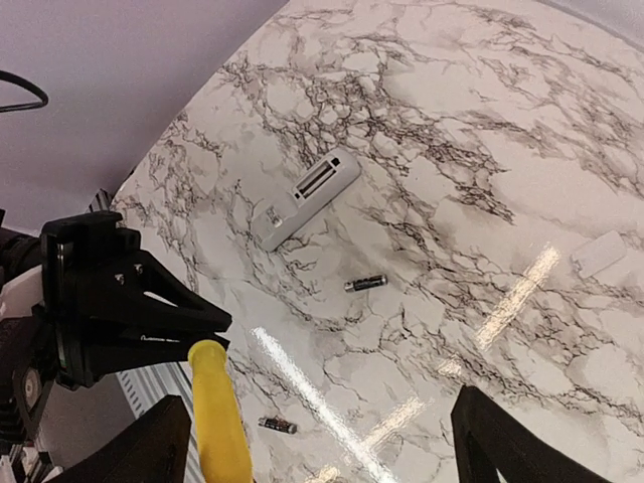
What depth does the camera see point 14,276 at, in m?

About 0.149 m.

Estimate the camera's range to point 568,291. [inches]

About 9.9 in.

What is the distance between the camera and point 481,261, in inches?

About 11.6 in.

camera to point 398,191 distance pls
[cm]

About 35.2 cm.

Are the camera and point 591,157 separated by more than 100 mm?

Yes.

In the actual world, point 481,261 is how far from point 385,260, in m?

About 0.094 m.

